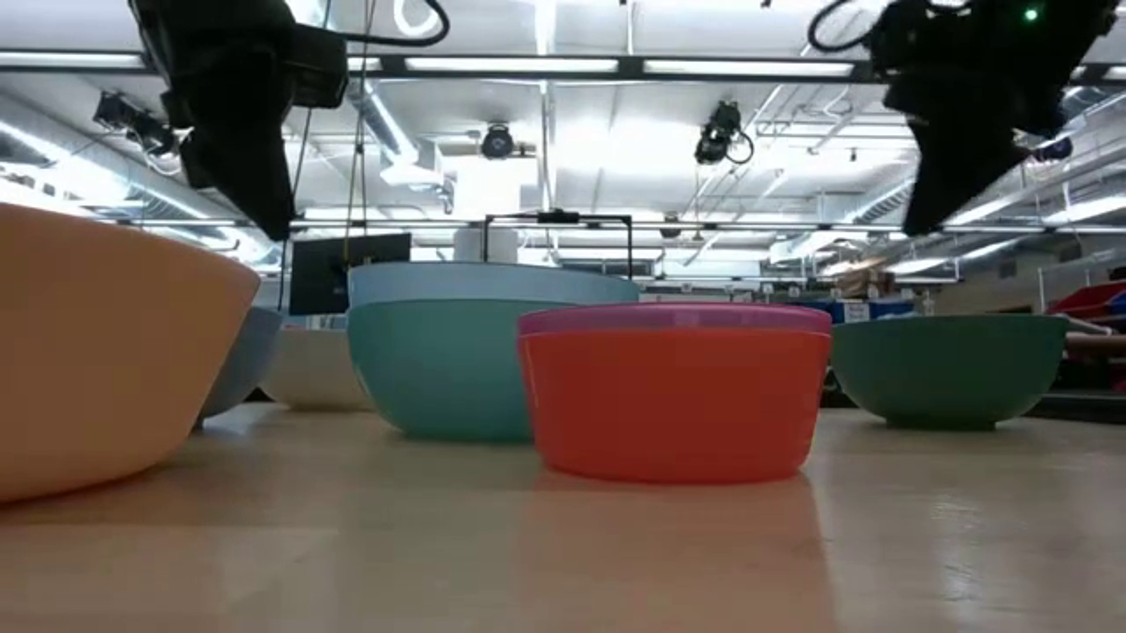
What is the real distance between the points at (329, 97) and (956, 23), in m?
0.410
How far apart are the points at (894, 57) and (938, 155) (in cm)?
7.0
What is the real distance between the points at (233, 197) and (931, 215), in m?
0.458
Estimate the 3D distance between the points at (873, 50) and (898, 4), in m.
0.026
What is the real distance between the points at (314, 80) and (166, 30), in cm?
12.0
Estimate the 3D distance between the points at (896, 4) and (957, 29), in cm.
3.9
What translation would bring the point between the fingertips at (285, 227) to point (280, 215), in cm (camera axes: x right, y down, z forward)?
0.7, -0.4, -2.1
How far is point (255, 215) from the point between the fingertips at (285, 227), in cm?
2.8
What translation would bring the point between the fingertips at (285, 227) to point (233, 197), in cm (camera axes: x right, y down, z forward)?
-3.8, -2.1, 0.7
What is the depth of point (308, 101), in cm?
41.5
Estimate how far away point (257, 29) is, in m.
0.293
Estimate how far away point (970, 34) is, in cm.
33.5
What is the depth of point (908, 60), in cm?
36.3
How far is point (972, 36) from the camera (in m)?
0.334
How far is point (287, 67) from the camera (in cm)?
37.6
